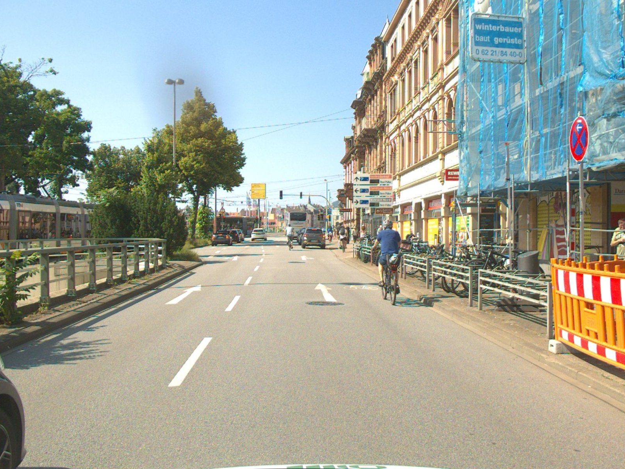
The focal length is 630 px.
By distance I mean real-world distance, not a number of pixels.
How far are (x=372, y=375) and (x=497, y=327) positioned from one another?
3725 millimetres

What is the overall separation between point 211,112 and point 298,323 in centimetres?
4909

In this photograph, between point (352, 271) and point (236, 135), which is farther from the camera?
point (236, 135)

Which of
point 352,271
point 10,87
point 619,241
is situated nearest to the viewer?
point 619,241

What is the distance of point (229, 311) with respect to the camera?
12.3m

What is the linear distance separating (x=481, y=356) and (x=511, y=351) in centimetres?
53

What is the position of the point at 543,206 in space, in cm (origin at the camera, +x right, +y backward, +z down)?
(743, -2036, -85)

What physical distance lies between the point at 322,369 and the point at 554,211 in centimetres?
1462

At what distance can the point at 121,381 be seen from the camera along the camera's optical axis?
6.80 metres

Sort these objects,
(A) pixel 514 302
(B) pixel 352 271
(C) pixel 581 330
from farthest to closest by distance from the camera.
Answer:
(B) pixel 352 271
(A) pixel 514 302
(C) pixel 581 330

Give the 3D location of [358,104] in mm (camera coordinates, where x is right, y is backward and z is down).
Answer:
(4796, -66063, -12924)

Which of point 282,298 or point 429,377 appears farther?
point 282,298

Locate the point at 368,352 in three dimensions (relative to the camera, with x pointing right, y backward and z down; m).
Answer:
(0.73, -8.13, 1.45)

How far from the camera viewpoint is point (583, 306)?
7.38 metres

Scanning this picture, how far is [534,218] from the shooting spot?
68.9ft

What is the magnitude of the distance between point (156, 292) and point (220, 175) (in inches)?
1580

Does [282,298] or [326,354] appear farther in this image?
[282,298]

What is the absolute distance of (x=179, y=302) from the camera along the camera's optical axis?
1440 cm

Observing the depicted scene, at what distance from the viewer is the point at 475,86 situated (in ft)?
68.4

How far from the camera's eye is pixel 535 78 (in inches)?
613

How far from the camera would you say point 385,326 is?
10396 mm

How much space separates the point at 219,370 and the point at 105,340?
3205mm

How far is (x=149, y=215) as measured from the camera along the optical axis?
29682 millimetres
